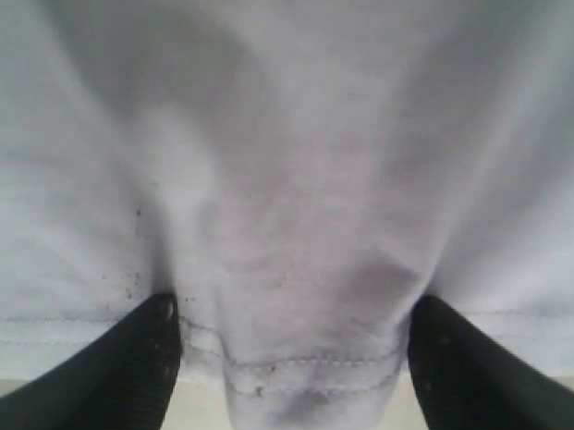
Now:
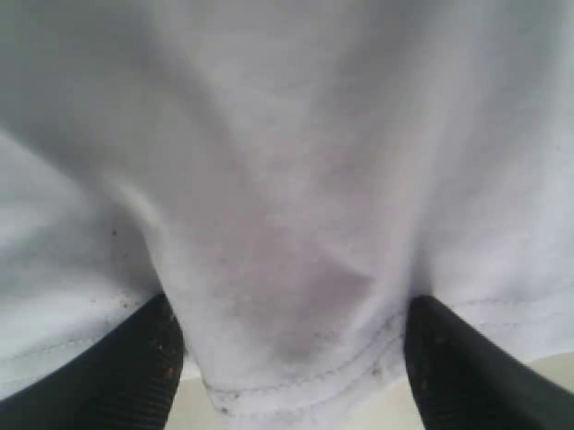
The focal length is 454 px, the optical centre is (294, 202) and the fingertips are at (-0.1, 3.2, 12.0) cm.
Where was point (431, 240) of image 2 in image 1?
[469, 247]
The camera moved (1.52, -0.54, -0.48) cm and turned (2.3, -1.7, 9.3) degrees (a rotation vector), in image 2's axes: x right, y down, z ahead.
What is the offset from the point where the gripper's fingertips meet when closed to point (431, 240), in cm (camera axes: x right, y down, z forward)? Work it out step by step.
In image 1: (469, 247)
Lens distortion: small
Corrected for the turn = (469, 247) rotated by (-2.3, 1.7, -9.3) degrees = (492, 236)
Shift in x = 492 − 431 = 61 px
Pixels from centre = 492 − 294 = 198 px
Depth = (focal length × move right − pixels from centre × move ahead) / shift = (454 × 1.52 − 198 × (-0.48)) / 61 = (690.08 − (-95.04)) / 61 = 785.12 / 61 = 12.9 cm
Right of the camera = (x − centre x) × depth / focal length = (431 − 294) × 12.9 / 454 = 3.9 cm
Down from the camera = (y − centre y) × depth / focal length = (240 − 202) × 12.9 / 454 = 1.1 cm
From the fingertips = (right, down, depth) − fingertips = (3.9, 1.1, 12.9) − (-0.1, 3.2, 12.0) = (4.0, -2.1, 0.9) cm
Would the fingertips close on that exact spot? no
